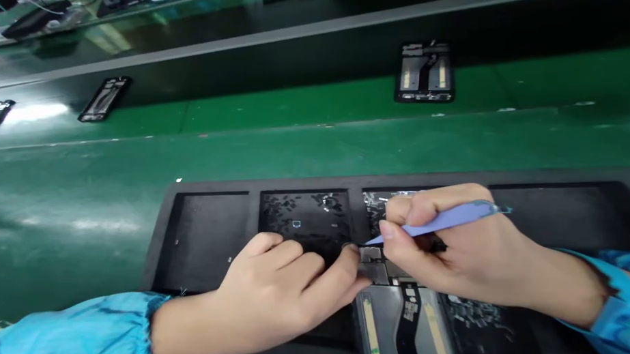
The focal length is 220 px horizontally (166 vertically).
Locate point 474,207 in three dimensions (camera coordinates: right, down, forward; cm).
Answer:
(7.6, 2.0, 12.7)

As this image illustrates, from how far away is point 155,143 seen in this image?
337 mm

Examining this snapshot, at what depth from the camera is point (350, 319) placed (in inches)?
8.18

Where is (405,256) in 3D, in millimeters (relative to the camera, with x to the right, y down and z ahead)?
(57, 68, 161)

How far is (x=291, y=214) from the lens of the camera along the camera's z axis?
0.27m

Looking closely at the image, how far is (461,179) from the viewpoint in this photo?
0.27 meters

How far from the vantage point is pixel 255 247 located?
0.600ft

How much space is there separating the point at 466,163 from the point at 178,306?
0.36 meters

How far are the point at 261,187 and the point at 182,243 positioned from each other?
0.14m

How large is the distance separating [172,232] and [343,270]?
0.738 ft

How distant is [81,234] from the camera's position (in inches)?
10.93

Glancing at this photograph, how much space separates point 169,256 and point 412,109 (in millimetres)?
429

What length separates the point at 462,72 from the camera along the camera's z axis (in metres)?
0.37

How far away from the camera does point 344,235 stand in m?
0.26

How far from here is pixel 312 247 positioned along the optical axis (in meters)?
0.26

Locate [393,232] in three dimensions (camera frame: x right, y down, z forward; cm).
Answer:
(5.3, 5.1, 17.0)

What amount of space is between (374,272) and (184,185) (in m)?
0.25

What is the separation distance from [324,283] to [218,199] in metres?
0.19
